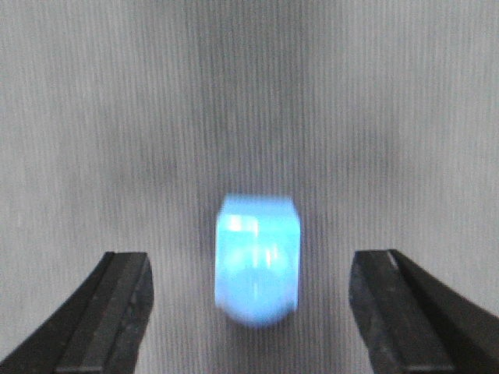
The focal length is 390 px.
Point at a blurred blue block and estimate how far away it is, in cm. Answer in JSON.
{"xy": [257, 265], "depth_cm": 13.8}
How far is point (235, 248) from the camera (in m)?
0.14
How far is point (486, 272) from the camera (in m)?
0.18
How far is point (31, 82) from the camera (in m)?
0.17
